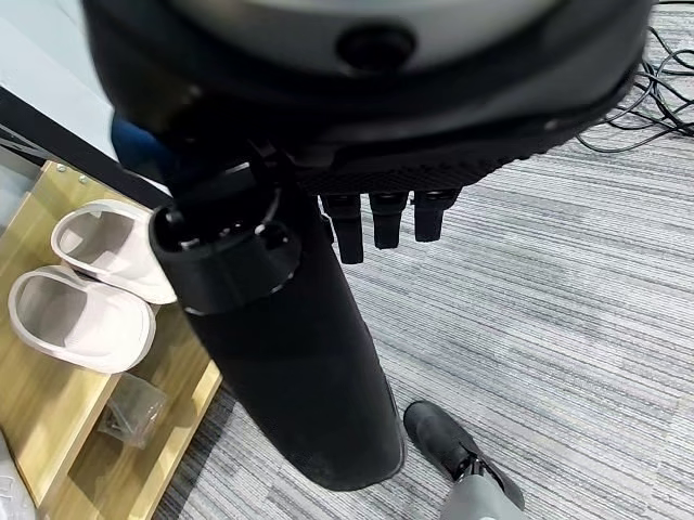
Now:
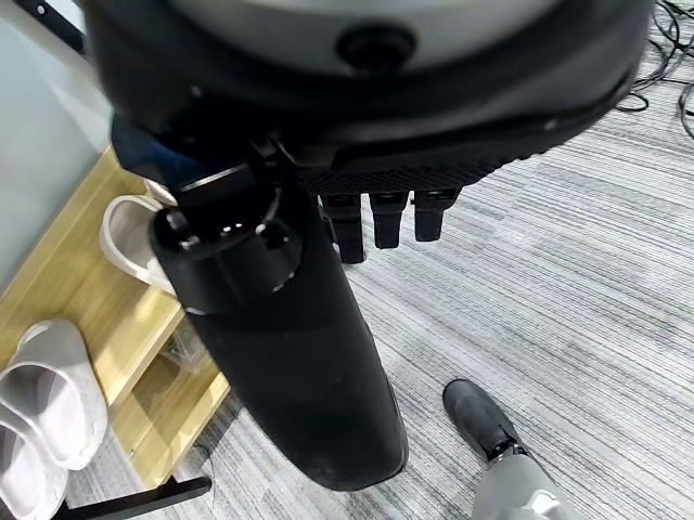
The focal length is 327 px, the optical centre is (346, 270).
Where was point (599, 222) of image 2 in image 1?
[517, 231]
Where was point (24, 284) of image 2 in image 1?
out of view
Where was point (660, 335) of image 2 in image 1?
[587, 328]
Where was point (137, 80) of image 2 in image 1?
on the gripper
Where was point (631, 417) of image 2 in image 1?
[576, 411]
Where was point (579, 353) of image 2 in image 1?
[520, 356]
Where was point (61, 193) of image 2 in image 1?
out of view
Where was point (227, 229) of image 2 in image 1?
on the gripper
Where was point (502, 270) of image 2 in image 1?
[440, 287]
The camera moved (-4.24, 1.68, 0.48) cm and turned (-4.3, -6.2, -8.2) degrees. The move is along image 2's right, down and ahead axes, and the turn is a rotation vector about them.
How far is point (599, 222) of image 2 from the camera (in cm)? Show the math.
In image 1: (517, 231)
Lens distortion: small
With the camera's turn undone = (517, 231) rotated by (4.3, 6.2, 8.2) degrees = (573, 232)
Disparity in x = 573 - 599 = -26 px
Pixels from centre = 573 - 346 = 227 px
Depth = (focal length · move right - pixels from centre · move ahead) / disparity = (327 · (-4.24) - 227 · 0.48) / (-26) = (-1386.48 - 108.96) / (-26) = -1495.44 / (-26) = 57.5 cm
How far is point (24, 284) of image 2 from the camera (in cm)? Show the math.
In image 1: out of view, so can't triangulate
Estimated depth ≈ 44.9 cm
